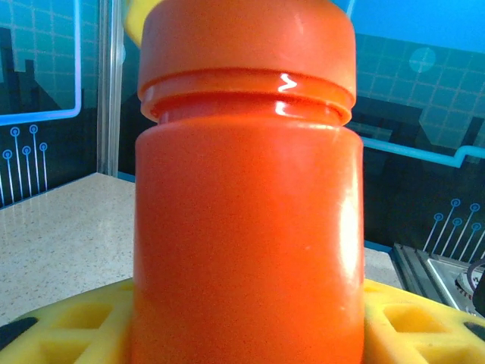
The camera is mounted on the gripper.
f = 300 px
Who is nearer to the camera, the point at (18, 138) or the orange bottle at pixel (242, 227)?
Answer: The orange bottle at pixel (242, 227) is closer.
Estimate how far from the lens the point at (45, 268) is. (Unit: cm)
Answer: I'd estimate 40.3 cm.
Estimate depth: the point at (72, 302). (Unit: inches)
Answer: The depth is 2.6 in.
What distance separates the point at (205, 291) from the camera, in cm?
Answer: It's about 5.0 cm away.
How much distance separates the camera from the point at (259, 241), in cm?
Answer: About 4.9 cm.
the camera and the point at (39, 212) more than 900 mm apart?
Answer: no
